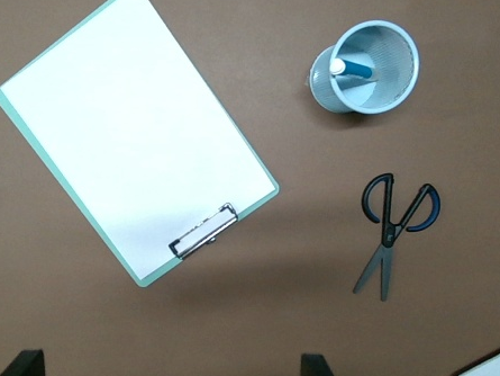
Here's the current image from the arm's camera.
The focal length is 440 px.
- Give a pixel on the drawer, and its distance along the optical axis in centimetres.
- not in this picture
